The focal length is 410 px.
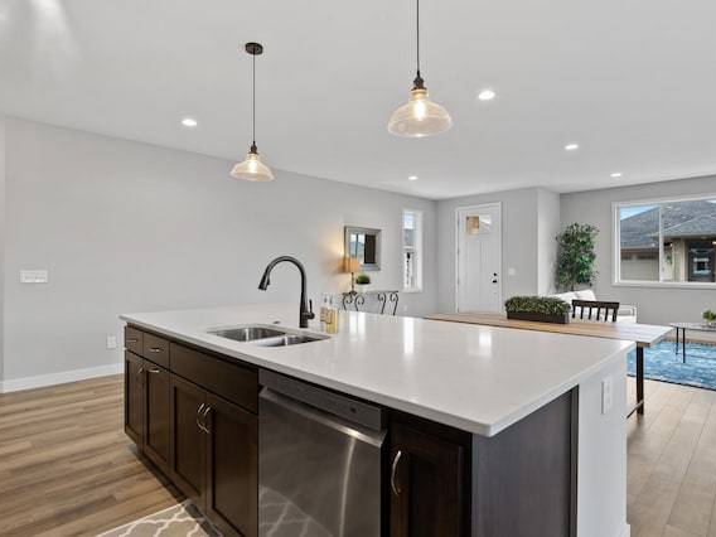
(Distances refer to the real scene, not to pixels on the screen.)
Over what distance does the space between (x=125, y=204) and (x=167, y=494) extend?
3307 millimetres

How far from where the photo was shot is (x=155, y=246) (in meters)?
4.63

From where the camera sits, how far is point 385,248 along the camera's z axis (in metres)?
7.42

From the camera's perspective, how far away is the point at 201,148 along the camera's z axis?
4.76m

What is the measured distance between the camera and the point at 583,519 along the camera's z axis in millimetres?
1380

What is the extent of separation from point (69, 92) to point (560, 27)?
3.58m

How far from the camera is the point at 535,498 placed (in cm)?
113

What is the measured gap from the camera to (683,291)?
21.3 ft

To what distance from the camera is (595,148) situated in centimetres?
476

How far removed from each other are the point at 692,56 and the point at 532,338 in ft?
7.88

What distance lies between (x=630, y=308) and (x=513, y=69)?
4.76 m

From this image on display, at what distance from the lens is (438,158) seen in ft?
17.1

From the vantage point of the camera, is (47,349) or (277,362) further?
(47,349)

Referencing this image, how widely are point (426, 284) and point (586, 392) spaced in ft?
22.6

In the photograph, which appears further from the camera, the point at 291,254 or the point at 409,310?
the point at 409,310

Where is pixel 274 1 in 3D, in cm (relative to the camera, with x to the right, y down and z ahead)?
(-44, -141, 218)

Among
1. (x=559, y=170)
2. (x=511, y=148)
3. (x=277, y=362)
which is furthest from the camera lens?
(x=559, y=170)

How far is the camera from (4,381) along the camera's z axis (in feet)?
12.5

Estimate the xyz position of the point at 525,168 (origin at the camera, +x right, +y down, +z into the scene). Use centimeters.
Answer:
(232, -139, 572)

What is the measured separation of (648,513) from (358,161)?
14.9 ft

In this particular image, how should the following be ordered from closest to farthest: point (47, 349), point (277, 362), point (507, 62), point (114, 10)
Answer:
point (277, 362), point (114, 10), point (507, 62), point (47, 349)

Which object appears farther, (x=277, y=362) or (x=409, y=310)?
(x=409, y=310)

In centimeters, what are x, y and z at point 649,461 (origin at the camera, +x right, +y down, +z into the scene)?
(179, 119, 253)
